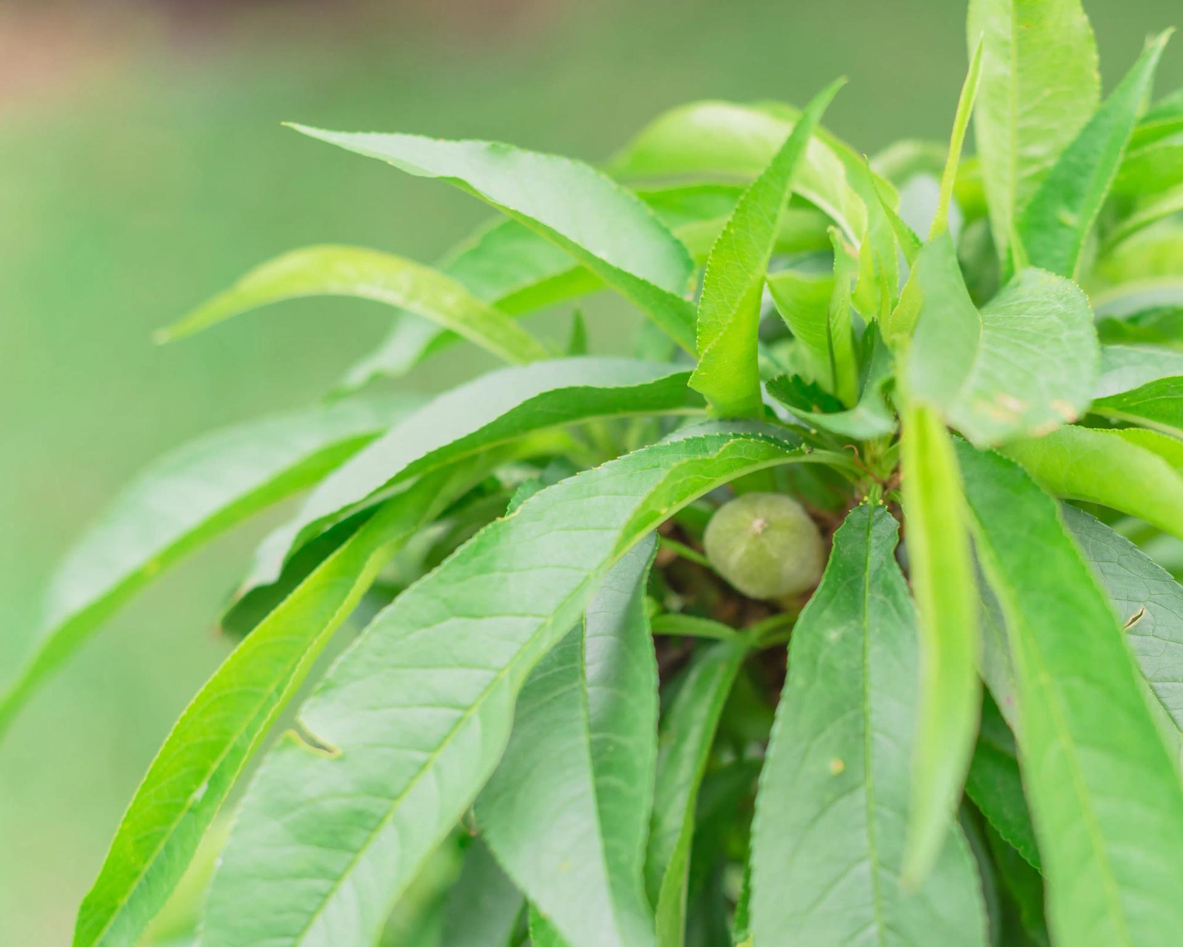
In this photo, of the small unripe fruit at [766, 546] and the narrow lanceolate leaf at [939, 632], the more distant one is the small unripe fruit.
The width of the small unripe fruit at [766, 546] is 2.5 centimeters.
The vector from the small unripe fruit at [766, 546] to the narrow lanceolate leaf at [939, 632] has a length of 11.7 centimeters.
